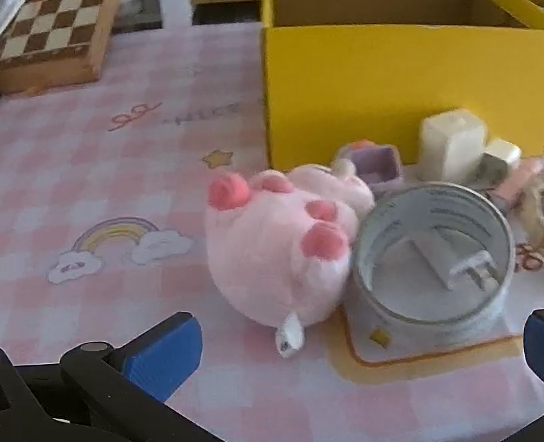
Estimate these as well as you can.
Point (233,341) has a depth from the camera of 271 millimeters.
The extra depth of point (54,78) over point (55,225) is 172 millimeters.
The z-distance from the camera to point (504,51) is 315 millimeters.
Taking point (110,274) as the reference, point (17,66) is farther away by 196 millimeters.
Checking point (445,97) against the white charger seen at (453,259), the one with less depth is the white charger seen at (453,259).
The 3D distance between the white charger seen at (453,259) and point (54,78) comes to 478 millimeters.
